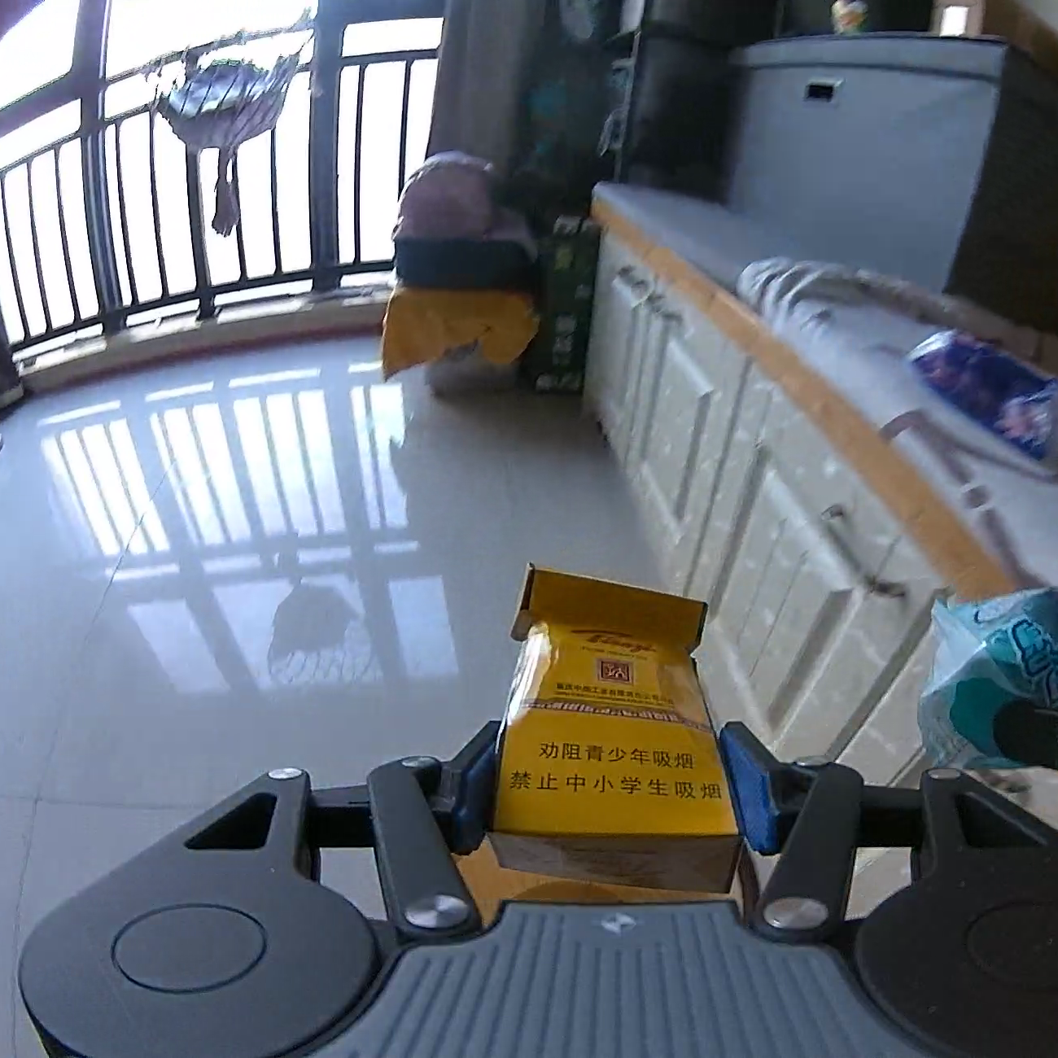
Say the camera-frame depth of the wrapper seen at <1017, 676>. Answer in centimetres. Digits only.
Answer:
16.1
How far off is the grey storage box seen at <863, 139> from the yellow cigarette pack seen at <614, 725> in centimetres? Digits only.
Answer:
85.2
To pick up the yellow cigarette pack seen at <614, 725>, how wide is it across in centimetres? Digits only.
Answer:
4.9
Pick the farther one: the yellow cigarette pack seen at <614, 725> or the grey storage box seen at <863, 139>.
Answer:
grey storage box
